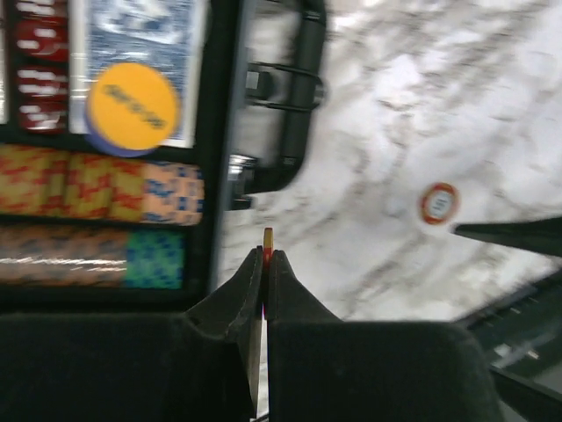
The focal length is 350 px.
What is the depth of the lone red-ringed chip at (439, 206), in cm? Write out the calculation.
Real size ≈ 3.9 cm
Opposite edges: (439, 183), (439, 224)
Size in pixels = 224 − 183 = 41 px
Depth = focal length × real size ÷ size in pixels = 350 × 3.9 ÷ 41 = 33.3 cm
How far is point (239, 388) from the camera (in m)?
0.063
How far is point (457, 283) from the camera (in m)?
0.352
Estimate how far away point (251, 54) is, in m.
0.233
